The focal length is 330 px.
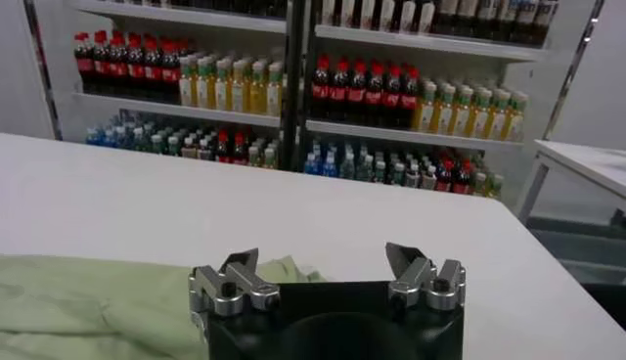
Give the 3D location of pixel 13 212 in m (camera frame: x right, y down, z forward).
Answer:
(-0.408, 0.039, 0.433)

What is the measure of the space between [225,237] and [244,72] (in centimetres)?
101.7

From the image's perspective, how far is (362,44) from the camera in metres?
1.442

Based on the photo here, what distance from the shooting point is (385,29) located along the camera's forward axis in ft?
3.987

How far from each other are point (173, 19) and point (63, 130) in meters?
0.716

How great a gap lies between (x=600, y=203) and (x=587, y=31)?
166.0 centimetres

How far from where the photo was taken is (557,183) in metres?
2.138

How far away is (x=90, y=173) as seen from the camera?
55.5cm

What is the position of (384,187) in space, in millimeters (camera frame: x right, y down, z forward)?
(132, 7, 630)

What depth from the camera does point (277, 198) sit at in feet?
1.788

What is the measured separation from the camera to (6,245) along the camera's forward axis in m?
0.375

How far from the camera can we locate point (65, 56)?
5.626 feet

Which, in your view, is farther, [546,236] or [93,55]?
[546,236]

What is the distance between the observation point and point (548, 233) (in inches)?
88.67

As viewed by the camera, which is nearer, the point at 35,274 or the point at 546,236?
the point at 35,274

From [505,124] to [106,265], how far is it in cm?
138.8

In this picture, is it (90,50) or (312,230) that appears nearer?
(312,230)
